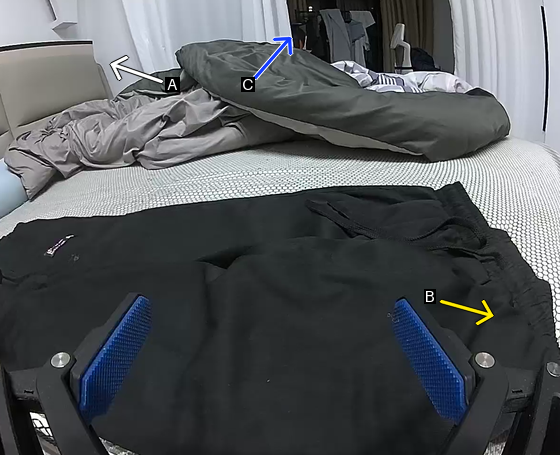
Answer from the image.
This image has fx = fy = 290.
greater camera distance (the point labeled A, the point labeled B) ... the point labeled A
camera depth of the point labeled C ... 63.0 in
